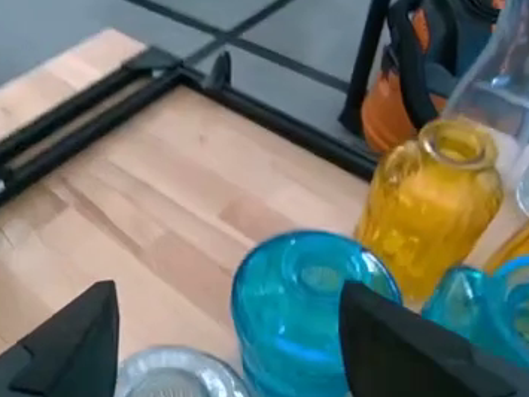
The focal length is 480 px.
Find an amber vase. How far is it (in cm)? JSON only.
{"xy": [435, 199], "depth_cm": 22.6}
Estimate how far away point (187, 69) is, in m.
0.66
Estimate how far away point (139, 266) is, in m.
0.48
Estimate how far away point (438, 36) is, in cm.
133.3
